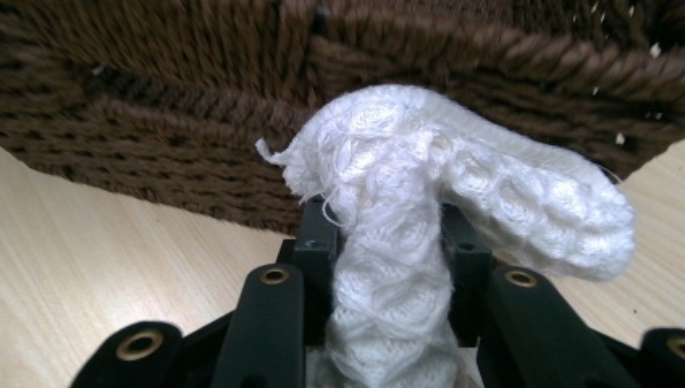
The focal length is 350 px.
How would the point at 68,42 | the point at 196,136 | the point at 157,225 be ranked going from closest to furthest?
the point at 68,42 → the point at 196,136 → the point at 157,225

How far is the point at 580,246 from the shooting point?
0.081m

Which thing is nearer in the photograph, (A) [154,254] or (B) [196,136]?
(B) [196,136]

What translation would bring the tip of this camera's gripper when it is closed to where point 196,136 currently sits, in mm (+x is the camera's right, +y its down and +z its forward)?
(-60, -27, 11)

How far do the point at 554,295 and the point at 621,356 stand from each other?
1.3 cm

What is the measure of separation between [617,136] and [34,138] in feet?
0.719

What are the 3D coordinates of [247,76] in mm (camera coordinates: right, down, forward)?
(-24, -30, 89)

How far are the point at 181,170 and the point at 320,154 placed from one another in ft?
0.290

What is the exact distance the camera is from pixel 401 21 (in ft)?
0.229

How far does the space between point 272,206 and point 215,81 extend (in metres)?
0.072

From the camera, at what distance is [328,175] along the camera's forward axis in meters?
0.084

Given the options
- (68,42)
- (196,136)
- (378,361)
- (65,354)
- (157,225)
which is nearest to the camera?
(378,361)

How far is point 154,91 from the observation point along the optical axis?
0.396 feet

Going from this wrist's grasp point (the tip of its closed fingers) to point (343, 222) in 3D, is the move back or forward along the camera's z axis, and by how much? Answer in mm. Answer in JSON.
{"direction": "back", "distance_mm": 30}

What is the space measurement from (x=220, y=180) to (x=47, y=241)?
0.332 feet

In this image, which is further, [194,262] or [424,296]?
[194,262]

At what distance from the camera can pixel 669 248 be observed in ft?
0.595

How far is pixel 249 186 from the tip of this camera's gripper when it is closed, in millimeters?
59

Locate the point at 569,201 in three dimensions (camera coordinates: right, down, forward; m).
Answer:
(0.051, 0.002, 0.078)

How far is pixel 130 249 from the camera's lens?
17.1 centimetres

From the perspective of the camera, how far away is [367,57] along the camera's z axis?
7.7 cm

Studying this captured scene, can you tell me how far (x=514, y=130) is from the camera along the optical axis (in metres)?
0.078

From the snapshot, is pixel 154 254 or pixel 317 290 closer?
pixel 317 290

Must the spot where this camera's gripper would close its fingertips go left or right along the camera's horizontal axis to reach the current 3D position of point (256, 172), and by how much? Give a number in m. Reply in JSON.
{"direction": "left", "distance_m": 0.042}

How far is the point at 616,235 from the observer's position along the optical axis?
0.260 ft

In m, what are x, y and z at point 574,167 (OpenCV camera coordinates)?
(0.053, -0.006, 0.080)
